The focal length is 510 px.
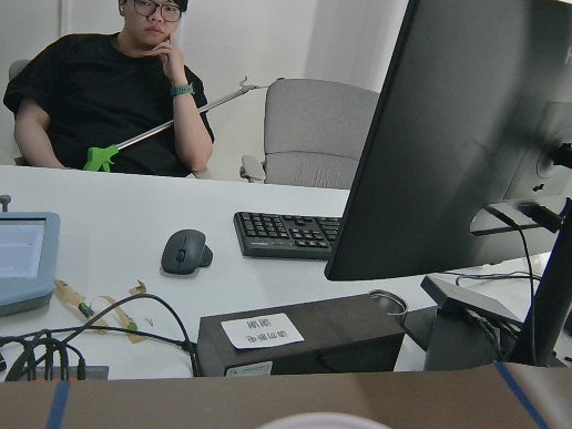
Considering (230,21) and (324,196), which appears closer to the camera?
(324,196)

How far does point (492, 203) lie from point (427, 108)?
0.18 m

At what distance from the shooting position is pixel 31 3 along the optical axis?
75.49 inches

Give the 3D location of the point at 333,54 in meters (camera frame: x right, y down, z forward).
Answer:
(0.213, -0.722, 2.295)

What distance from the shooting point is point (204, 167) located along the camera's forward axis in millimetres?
1515

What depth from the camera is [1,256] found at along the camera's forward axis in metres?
0.66

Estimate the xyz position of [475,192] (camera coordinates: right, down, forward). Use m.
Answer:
(0.209, -0.025, 0.570)

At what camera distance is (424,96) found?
46.7 cm

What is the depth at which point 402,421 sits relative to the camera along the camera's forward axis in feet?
1.42

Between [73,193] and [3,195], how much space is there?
0.14m

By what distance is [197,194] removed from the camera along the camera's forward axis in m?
1.01

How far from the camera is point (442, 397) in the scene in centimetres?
46.7

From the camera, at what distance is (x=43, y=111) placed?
4.544ft

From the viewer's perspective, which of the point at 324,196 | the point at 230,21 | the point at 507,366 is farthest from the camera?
the point at 230,21

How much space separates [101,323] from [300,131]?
1216 millimetres

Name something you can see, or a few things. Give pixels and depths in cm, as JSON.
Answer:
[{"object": "monitor", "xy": [472, 128], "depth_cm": 51.7}, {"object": "seated person", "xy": [109, 95], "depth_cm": 138.5}]

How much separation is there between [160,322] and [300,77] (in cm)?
183.9

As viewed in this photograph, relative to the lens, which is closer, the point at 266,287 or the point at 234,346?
the point at 234,346
